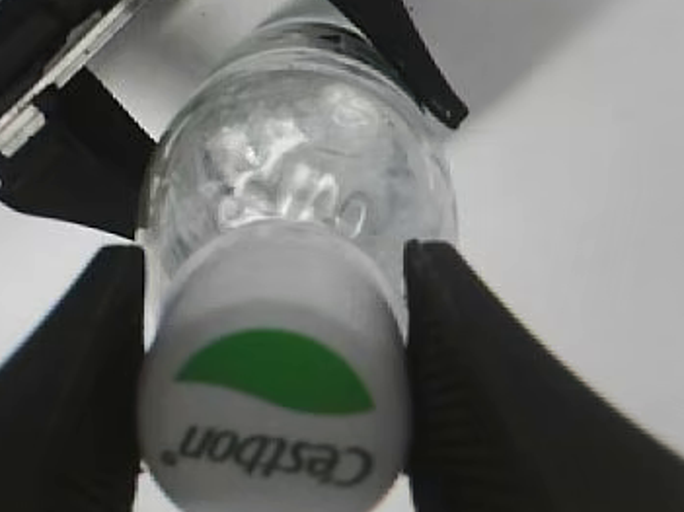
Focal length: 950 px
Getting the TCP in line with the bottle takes 0.4 centimeters to the right and 0.1 centimeters up.
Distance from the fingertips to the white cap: 1.7 centimeters.
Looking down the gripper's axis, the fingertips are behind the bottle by 3.8 centimeters.
